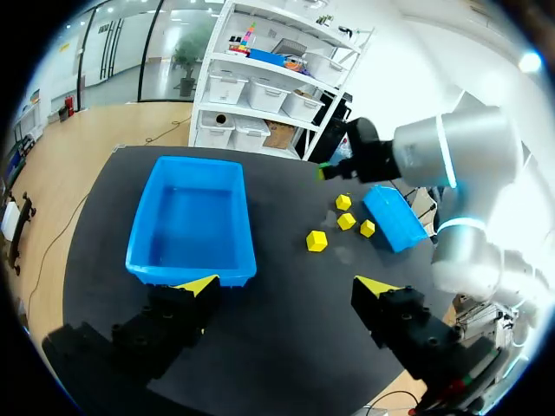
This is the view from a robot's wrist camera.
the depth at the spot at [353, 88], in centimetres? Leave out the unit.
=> 169.9
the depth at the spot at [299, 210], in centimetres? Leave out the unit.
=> 43.4
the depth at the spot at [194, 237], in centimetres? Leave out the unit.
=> 28.1
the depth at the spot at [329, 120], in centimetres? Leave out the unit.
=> 158.6
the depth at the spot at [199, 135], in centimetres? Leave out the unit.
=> 131.4
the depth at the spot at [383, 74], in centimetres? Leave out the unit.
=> 157.9
